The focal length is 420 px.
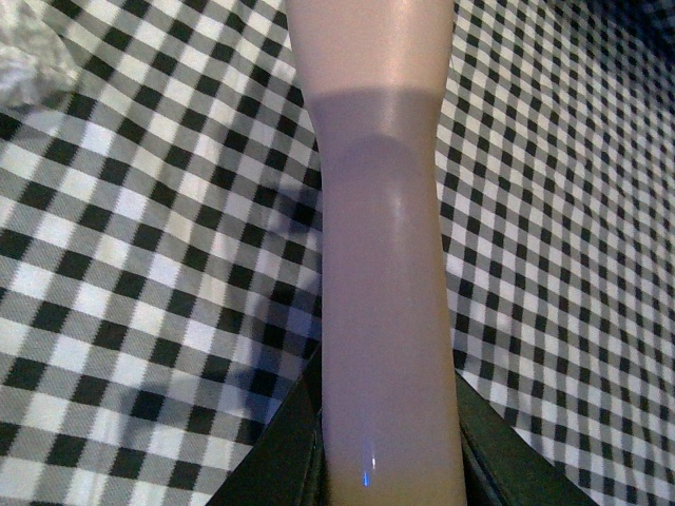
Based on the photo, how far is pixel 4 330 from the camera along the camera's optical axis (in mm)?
146

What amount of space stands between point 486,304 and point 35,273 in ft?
0.740

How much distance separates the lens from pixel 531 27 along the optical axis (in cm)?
35.6

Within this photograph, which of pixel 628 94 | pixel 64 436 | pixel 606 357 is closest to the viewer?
pixel 64 436

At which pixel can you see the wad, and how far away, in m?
(33, 62), 0.160 m

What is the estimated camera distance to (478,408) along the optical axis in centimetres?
7.7

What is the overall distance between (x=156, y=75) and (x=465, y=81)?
209 mm

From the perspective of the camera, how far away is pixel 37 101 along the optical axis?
0.552 ft

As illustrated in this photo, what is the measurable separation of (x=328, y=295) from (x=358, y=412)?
2.2 centimetres

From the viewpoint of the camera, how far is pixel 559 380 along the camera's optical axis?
0.863ft

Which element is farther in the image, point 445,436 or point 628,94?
point 628,94

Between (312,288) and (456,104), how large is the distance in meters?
0.175

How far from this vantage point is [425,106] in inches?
3.47

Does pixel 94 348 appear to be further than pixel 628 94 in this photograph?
No

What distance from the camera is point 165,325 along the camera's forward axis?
0.564 feet

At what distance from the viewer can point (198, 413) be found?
16.8cm

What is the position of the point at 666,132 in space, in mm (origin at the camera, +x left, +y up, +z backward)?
(-332, 127, -421)

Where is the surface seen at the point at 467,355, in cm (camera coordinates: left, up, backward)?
(-7.4, -5.5, -23.6)
